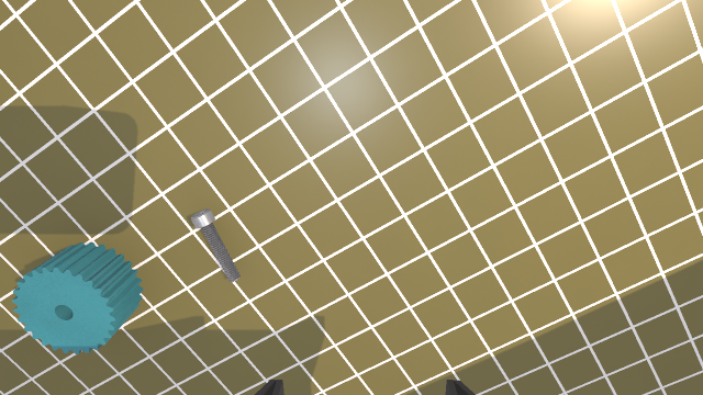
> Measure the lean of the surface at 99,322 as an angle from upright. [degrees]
90
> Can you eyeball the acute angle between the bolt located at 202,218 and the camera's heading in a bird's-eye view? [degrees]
25
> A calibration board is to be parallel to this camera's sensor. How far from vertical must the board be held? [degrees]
70
